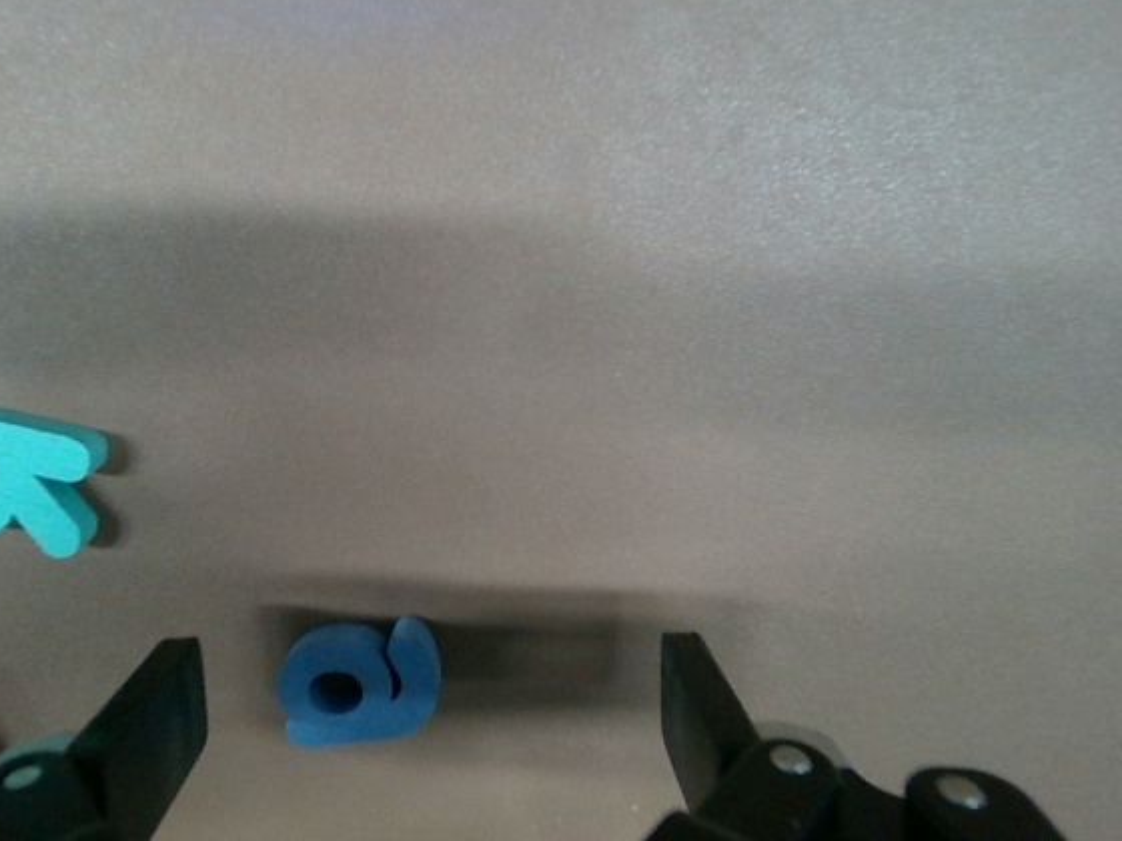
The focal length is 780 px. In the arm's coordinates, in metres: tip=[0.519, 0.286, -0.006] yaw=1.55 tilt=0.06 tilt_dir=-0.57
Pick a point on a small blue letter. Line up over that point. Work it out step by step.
Small blue letter: at (363, 683)
Spot straight below the gripper: (434, 645)
Gap right in the picture ≈ -0.014 m
Gap up in the picture ≈ -0.003 m
Picture right, in the arm's axes = (cos(yaw), sin(yaw)) = (cos(1.55), sin(1.55)) = (0.021, 1.000)
Picture up, in the arm's axes = (-sin(yaw), cos(yaw)) = (-1.000, 0.021)
Move = gap right × picture right + gap up × picture up = -0.014 × (0.021, 1.000) + (-0.003) × (-1.000, 0.021) = (0.003, -0.014) m
New position = tip + move = (0.519, 0.286) + (0.003, -0.014) = (0.522, 0.272) m
Length of the move = √(0.003² + (-0.014)²) = 0.014 m
Lined up already (within 0.02 m)? 0.014 < 0.02, so yes
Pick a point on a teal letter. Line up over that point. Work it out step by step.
Teal letter: at (11, 477)
Spot straight below the gripper: (434, 645)
Gap right in the picture ≈ -0.081 m
Gap up in the picture ≈ 0.040 m
Picture right, in the arm's axes = (cos(yaw), sin(yaw)) = (cos(1.55), sin(1.55)) = (0.021, 1.000)
Picture up, in the arm's axes = (-sin(yaw), cos(yaw)) = (-1.000, 0.021)
Move = gap right × picture right + gap up × picture up = -0.081 × (0.021, 1.000) + 0.040 × (-1.000, 0.021) = (-0.042, -0.080) m
New position = tip + move = (0.519, 0.286) + (-0.042, -0.080) = (0.477, 0.206) m
Length of the move = √((-0.042)² + (-0.080)²) = 0.090 m
Lined up already (within 0.02 m)? 0.090 ≥ 0.02, so no
